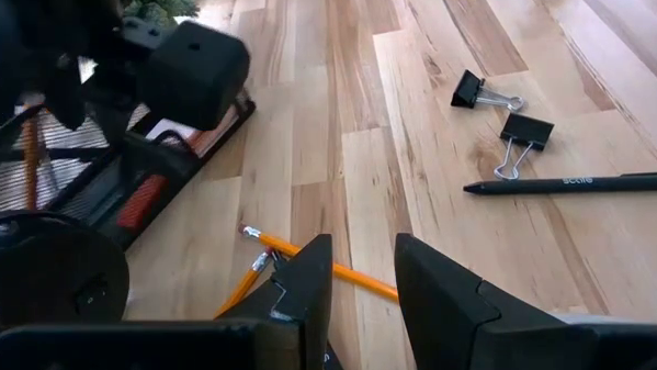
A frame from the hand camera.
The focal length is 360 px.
If I'm looking through this camera, how far away is the point at (133, 228)? Use a full sentence.
Answer: The distance from the camera to the point at (133, 228) is 28.1 cm.
Depth check: which is nearer the camera, the point at (269, 51) or the point at (598, 164)? Use a full sentence.
Answer: In the depth comparison of the point at (269, 51) and the point at (598, 164), the closer one is the point at (598, 164).
If you measured straight from the point at (269, 51) to the point at (133, 228) with a ruler, what would you get? Use a full sentence.
Answer: From the point at (269, 51) to the point at (133, 228) it is 24.4 cm.
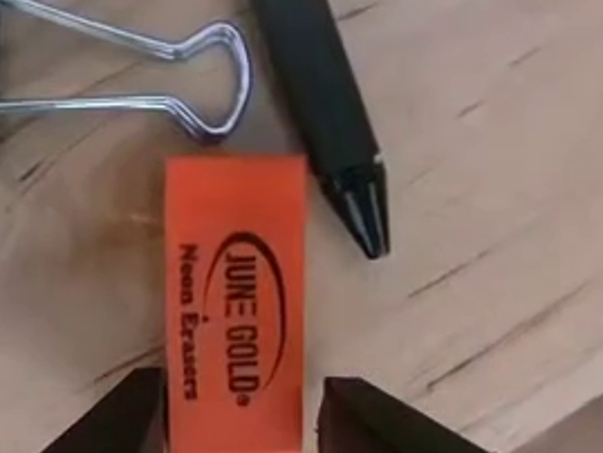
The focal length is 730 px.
If I'm looking through this camera, how far away is the point at (153, 34)? Use a full sentence.
Answer: The distance from the camera to the point at (153, 34) is 10.0 cm.
Depth check: which is nearer the camera, the point at (61, 182) or the point at (570, 263)? Use a full sentence.
Answer: In the depth comparison of the point at (61, 182) and the point at (570, 263), the closer one is the point at (61, 182).
If you measured straight from the point at (382, 108) to the point at (50, 173) with a ruler, what would you get? Use a full sentence.
Answer: From the point at (382, 108) to the point at (50, 173) it is 4.8 cm.
